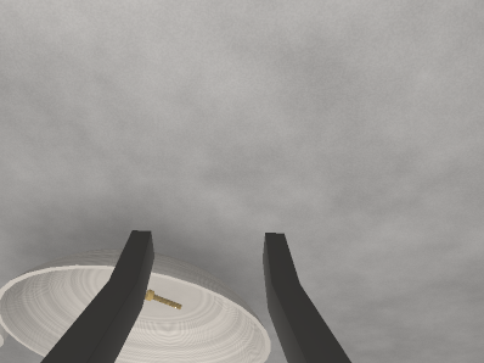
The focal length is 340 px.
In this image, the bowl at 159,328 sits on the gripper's left.
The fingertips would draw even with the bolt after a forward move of 2.5 inches.
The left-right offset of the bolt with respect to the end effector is 1.7 inches left.
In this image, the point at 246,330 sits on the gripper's right.
